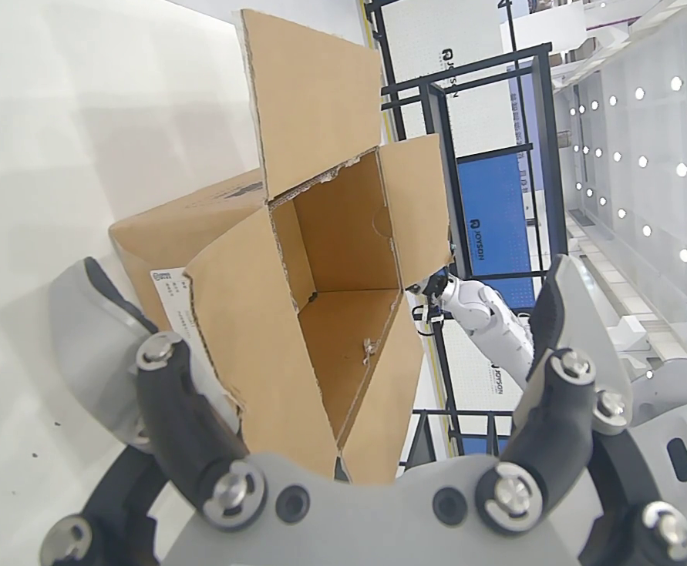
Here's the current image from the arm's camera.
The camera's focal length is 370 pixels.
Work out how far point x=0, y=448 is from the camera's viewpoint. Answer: The camera is separated from point x=0, y=448 by 25.4 centimetres.
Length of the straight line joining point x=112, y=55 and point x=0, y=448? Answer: The distance of point x=112, y=55 from point x=0, y=448 is about 32.5 centimetres.
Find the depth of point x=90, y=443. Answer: The camera sees point x=90, y=443 at a depth of 30.8 centimetres.
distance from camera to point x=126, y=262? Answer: Looking through the camera, point x=126, y=262 is about 33.3 centimetres away.
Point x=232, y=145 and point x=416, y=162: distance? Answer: A string stretched from point x=232, y=145 to point x=416, y=162 would measure 26.9 centimetres.
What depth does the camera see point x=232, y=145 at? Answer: Point x=232, y=145 is at a depth of 47.0 centimetres.
